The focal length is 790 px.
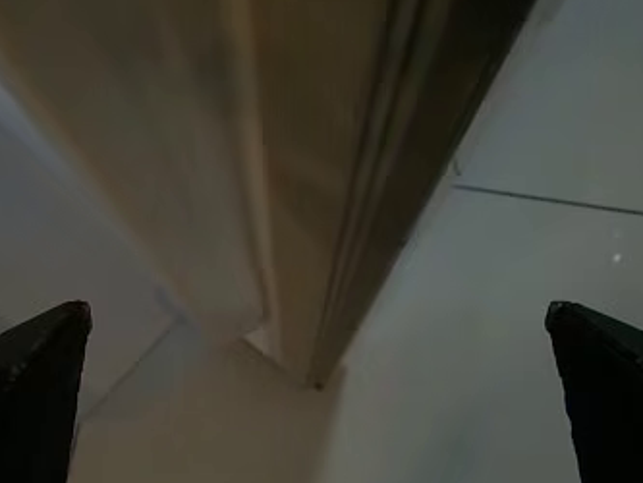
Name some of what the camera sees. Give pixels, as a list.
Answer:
- tiled floor [572,122]

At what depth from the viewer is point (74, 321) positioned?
0.106 m

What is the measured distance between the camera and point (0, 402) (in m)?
0.079

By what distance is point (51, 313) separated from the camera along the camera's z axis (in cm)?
10.8

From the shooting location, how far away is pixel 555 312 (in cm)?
11.8
